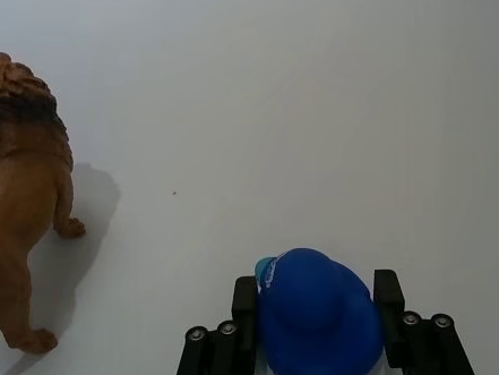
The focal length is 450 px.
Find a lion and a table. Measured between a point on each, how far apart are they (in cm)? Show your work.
Lion: pixel (1, 190), depth ~ 14.3 cm
Table: pixel (419, 76), depth ~ 27.7 cm
Difference in the image plane ~ 18.3 cm
Depth difference = 27.7 - 14.3 = 13.4 cm
Total distance = sqrt(difference in the image plane**2 + depth difference**2) = sqrt(18.3**2 + 13.4**2) = 22.7 cm
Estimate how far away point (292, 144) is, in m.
0.234
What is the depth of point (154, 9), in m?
0.291
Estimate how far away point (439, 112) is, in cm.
25.9
